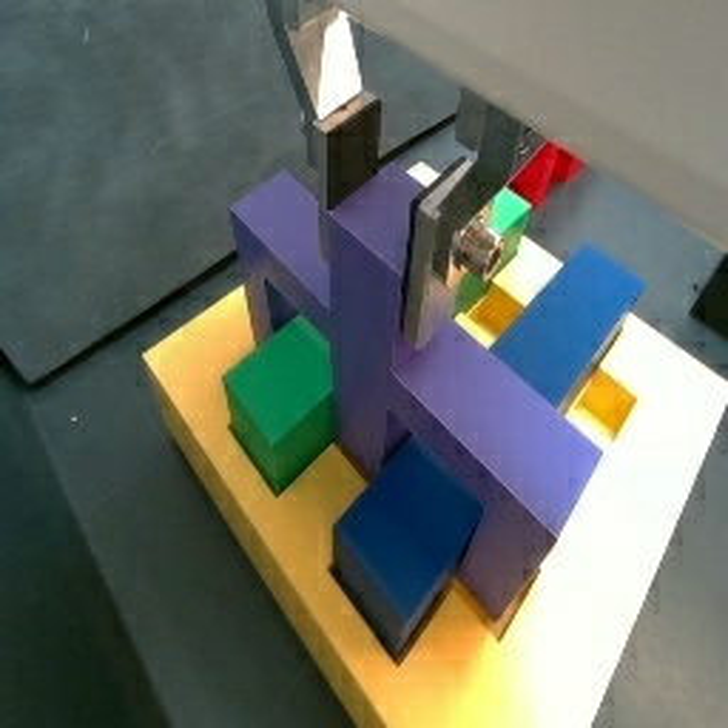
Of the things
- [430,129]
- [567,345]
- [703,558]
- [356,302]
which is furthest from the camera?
[430,129]

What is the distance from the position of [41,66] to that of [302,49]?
0.263 metres

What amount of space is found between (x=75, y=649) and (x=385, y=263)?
0.527ft

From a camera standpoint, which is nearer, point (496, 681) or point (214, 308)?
point (496, 681)

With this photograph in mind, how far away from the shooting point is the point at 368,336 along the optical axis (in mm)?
152

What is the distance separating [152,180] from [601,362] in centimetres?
30.8

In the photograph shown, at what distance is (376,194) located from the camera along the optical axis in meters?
0.143

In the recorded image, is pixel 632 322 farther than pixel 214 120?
No

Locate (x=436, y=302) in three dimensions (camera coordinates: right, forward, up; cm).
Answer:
(2.4, 13.2, 1.4)

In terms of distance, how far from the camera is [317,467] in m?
0.204

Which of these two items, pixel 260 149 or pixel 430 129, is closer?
pixel 260 149

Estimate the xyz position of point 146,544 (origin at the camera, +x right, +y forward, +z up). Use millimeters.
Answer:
(-112, 236, -71)

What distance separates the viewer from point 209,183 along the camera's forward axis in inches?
13.41

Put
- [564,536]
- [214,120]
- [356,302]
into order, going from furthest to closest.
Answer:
1. [214,120]
2. [564,536]
3. [356,302]

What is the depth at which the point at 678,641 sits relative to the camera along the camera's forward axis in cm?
22.4

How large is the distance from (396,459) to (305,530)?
4.6cm

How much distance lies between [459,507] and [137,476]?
0.617 feet

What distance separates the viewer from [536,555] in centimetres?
13.8

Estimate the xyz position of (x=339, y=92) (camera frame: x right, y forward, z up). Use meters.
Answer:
(-0.005, 0.130, 0.060)

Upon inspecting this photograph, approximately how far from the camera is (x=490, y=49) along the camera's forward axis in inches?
2.72

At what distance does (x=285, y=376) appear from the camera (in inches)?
7.66

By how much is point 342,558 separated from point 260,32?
0.331 m

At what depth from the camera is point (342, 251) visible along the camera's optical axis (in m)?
0.141
